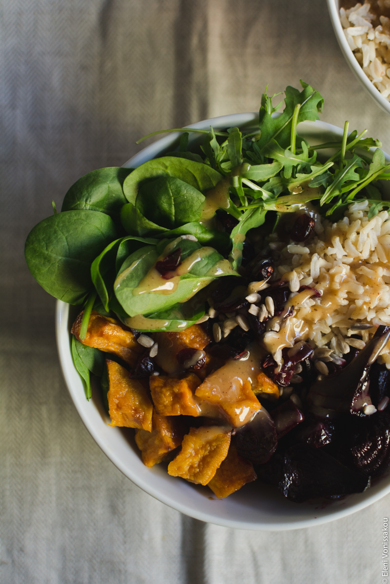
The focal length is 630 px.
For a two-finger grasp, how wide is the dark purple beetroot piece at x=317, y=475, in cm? I'd estimate 2.4 cm.
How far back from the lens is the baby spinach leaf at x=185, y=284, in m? Depth: 0.292 m.
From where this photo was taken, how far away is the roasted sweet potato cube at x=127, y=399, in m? Estimated at 0.307 m.
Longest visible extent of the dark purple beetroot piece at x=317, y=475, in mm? 40 mm end to end.
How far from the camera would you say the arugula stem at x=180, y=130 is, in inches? About 11.9 in.
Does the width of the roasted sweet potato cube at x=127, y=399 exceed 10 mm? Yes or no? yes
